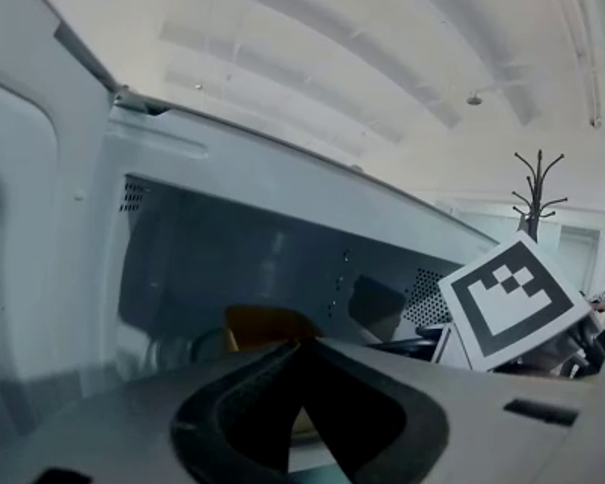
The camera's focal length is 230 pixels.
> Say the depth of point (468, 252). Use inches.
around 6.9 inches
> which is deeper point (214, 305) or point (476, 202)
point (476, 202)
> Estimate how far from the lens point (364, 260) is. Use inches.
around 14.2 inches
